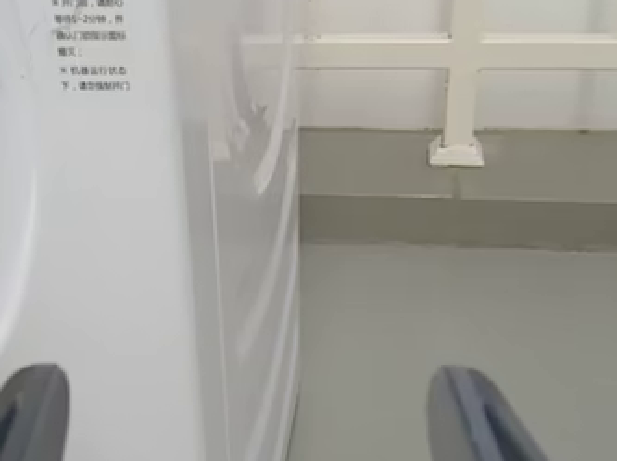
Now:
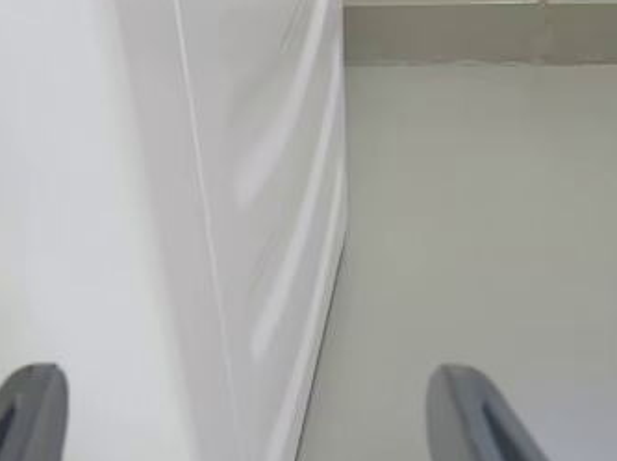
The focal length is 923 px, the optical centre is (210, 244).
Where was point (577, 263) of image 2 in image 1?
hidden
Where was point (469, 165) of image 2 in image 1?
[400, 333]
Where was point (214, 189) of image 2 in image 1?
[227, 349]
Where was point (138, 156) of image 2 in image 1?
[190, 326]
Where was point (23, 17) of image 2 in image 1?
[126, 237]
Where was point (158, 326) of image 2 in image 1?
[191, 445]
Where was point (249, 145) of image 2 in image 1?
[245, 317]
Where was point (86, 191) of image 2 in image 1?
[152, 349]
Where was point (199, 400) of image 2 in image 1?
out of view
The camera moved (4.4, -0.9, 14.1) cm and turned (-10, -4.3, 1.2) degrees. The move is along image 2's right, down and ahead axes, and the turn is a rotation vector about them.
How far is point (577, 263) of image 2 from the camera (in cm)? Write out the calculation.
In image 1: hidden, so can't triangulate
Estimated depth ≈ 73.4 cm
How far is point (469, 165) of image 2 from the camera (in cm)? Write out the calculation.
In image 1: (400, 333)
Lens distortion: small
Without the rotation = (400, 333) rotated by (10, 4.3, -1.2) degrees = (474, 167)
Parallax in x = 474 - 469 = 5 px, too small to triangulate
Estimated depth ≈ 86.5 cm
